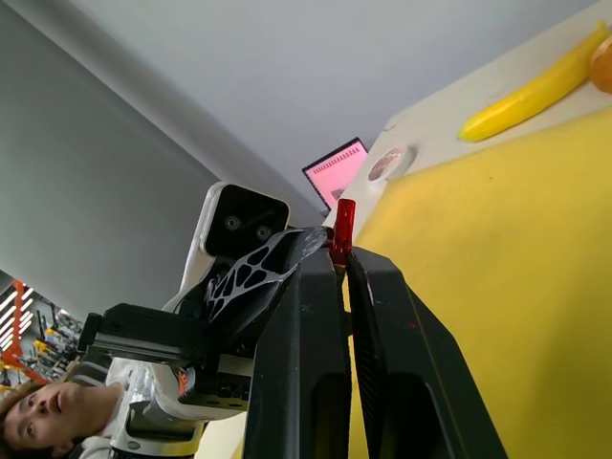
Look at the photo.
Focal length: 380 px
Estimate how far from the lens the spot at pixel (371, 325) is. Somewhere near 67 millimeters.
Work out how far the spot at pixel (189, 264) is from the camera's viewpoint. Approximately 201 millimeters.
Hey, which is nearer the camera, the spot at pixel (254, 229) or the spot at pixel (167, 332)? The nearer one is the spot at pixel (167, 332).
